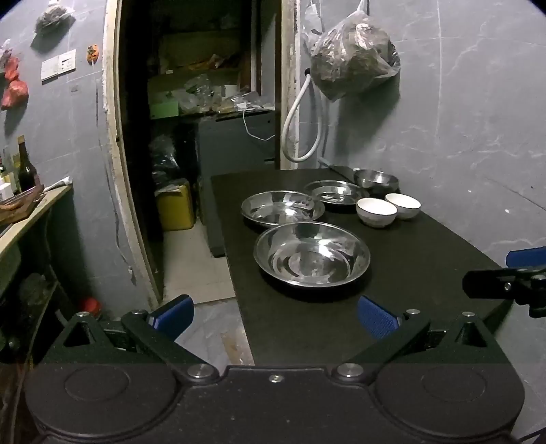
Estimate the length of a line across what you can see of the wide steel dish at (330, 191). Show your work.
True size ≈ 15.8 cm
Edges: (304, 188), (368, 196)
Size in pixels = sqrt((368 - 304)^2 + (196 - 188)^2) = 64 px
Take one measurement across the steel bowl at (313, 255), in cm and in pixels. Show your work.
True size ≈ 16.3 cm
Edges: (254, 254), (370, 254)
Size in pixels = 370 - 254 = 116 px
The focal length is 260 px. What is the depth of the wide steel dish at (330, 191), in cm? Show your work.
Depth = focal length * true size / size in pixels = 260 * 15.8 / 64 = 64.2 cm
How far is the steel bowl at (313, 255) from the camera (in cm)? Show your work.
Depth = focal length * true size / size in pixels = 260 * 16.3 / 116 = 36.5 cm
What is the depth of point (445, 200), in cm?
49.5
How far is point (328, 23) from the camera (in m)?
0.694
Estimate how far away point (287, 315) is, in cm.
28.8
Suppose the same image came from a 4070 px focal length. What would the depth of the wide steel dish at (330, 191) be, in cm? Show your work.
Depth = focal length * true size / size in pixels = 4070 * 15.8 / 64 = 1004.8 cm
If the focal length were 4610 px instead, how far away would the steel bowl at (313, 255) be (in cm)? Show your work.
Depth = focal length * true size / size in pixels = 4610 * 16.3 / 116 = 647.8 cm
